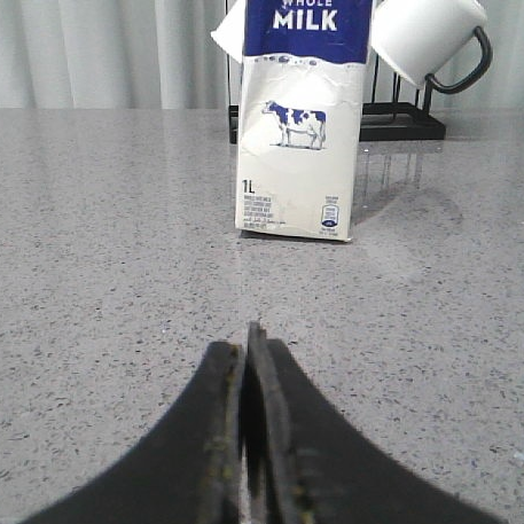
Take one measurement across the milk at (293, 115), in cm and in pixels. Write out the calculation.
Physical span ≈ 7.1 cm
Edges: (239, 111), (359, 120)
Apparent span = sqrt((359 - 239)^2 + (120 - 111)^2) = 120 px
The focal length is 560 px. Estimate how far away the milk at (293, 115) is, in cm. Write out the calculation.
Depth = focal length * physical span / apparent span = 560 * 7.1 / 120 = 33.1 cm
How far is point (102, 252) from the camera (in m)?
0.357
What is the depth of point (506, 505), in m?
0.183
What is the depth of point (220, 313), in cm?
28.9
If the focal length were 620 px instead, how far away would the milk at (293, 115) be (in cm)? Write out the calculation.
Depth = focal length * physical span / apparent span = 620 * 7.1 / 120 = 36.7 cm
